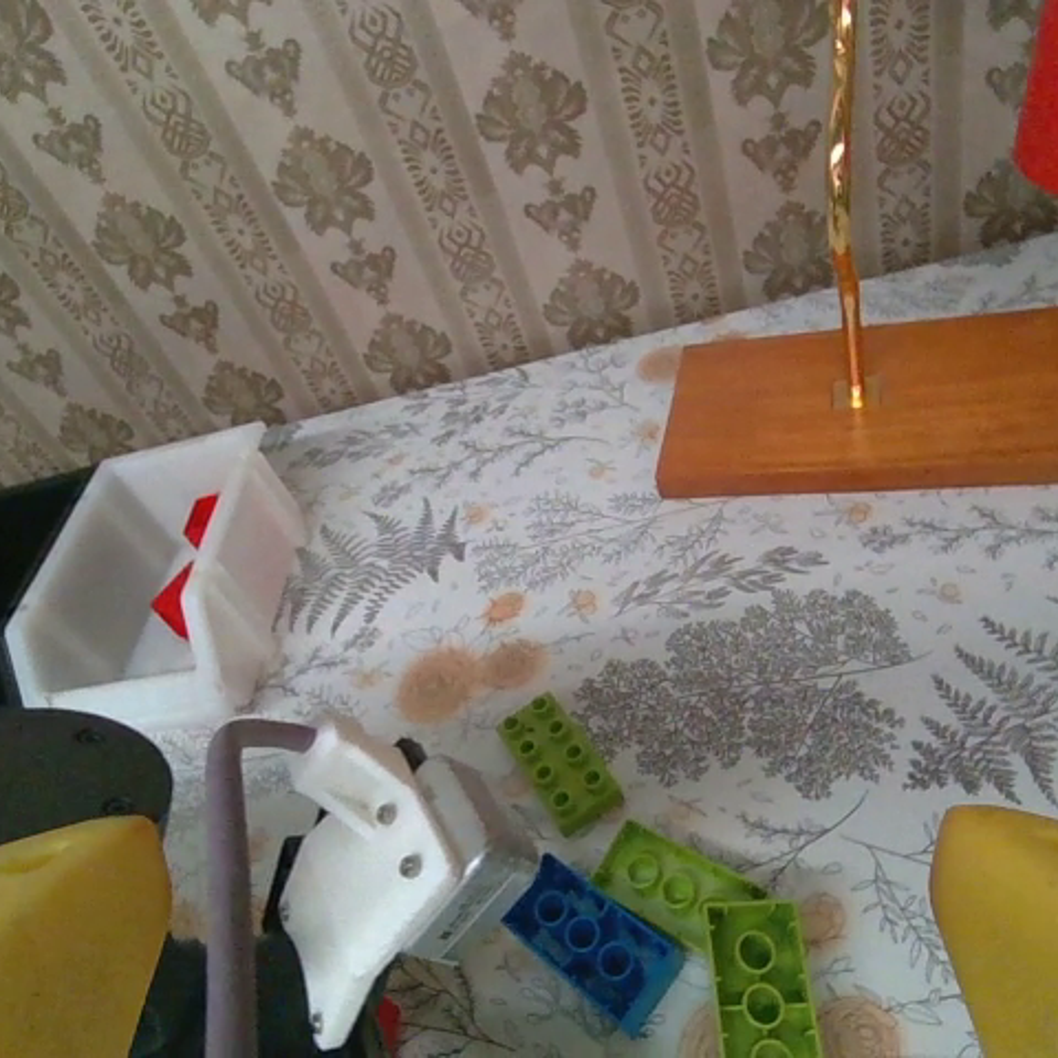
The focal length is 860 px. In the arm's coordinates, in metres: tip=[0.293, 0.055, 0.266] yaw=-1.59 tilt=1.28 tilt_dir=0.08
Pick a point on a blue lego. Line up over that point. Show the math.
Blue lego: at (618, 959)
Going straight down, the gripper lands: below the picture
Offset right in the picture ≈ -0.050 m
Offset up in the picture ≈ 0.078 m
Picture right, in the arm's axes = (cos(yaw), sin(yaw)) = (cos(-1.59), sin(-1.59)) = (-0.019, -1.000)
Picture up, in the arm's axes = (-sin(yaw), cos(yaw)) = (1.000, -0.019)
Move = offset right · picture right + offset up · picture up = -0.050 · (-0.019, -1.000) + 0.078 · (1.000, -0.019) = (0.079, 0.049) m
Goal = tip + move = (0.293, 0.055) + (0.079, 0.049) = (0.372, 0.104) m
Length of the move = √(0.079² + 0.049²) = 0.093 m
Lined up to begin with (within 0.02 m)? 0.093 ≥ 0.02, so no
